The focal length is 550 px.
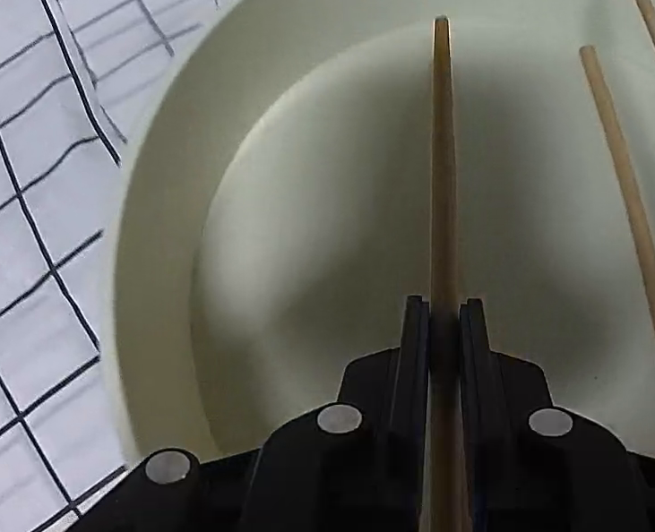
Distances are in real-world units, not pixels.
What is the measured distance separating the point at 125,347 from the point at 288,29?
11.9 centimetres

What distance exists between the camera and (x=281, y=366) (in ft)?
0.586

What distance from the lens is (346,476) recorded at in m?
0.077

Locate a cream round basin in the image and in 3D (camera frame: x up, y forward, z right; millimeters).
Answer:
(149, 205), at (15, 145, -49)

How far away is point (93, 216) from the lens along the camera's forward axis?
0.684 feet

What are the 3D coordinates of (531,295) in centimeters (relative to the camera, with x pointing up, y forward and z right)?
(-1.2, 18.9, 7.3)

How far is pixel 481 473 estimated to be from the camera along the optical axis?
0.073m

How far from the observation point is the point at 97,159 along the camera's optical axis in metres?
0.214

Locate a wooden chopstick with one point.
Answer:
(442, 151)

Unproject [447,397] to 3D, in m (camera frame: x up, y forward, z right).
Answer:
(-0.028, 0.113, 0.025)

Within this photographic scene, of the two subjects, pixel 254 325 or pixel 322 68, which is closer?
pixel 254 325

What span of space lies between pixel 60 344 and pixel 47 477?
0.174 ft

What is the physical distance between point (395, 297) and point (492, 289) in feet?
0.114

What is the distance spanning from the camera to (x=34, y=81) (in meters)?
0.227

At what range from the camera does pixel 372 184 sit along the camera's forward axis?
19.8 cm

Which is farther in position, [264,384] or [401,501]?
[264,384]

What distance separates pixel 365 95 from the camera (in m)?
0.207

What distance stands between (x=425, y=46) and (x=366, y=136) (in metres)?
0.050

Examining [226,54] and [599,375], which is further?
[599,375]
